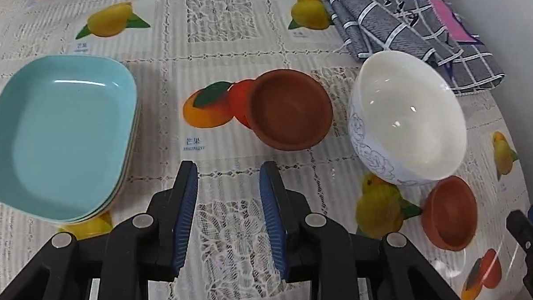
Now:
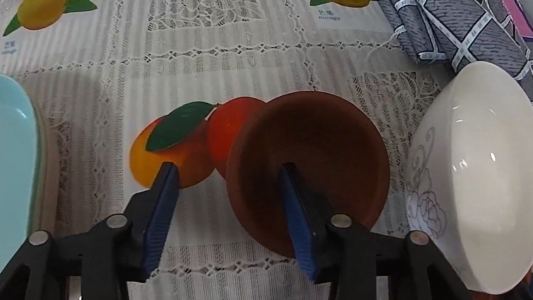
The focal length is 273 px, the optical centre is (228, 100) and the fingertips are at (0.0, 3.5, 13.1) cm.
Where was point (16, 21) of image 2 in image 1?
[86, 29]
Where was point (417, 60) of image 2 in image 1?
[357, 58]
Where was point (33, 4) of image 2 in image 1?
[101, 19]
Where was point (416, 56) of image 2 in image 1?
[356, 56]
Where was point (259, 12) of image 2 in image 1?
[256, 33]
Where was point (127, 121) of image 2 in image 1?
[180, 92]
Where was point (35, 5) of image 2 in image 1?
[103, 20]
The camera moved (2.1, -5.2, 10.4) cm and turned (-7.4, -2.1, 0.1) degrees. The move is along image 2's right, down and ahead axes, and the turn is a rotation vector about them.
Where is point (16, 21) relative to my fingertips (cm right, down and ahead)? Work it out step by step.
Match in image 1: (86, 29)
Lens distortion: too large to triangulate
Estimated depth ≈ 16.9 cm
Right of the camera ≈ -17.6 cm
Down from the camera ≈ -6.6 cm
Offset = (right, down, depth) − fingertips = (-17.6, -6.6, 16.9) − (0.0, 3.5, 13.1) = (-17.6, -10.1, 3.8) cm
Would the fingertips close on that exact spot? no
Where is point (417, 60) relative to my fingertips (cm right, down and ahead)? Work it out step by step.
Match in image 1: (357, 58)
Lens distortion: too large to triangulate
Estimated depth ≈ 15.2 cm
Right of the camera ≈ 12.9 cm
Down from the camera ≈ -2.8 cm
Offset = (right, down, depth) − fingertips = (12.9, -2.8, 15.2) − (0.0, 3.5, 13.1) = (12.9, -6.3, 2.1) cm
Would the fingertips close on that exact spot? no
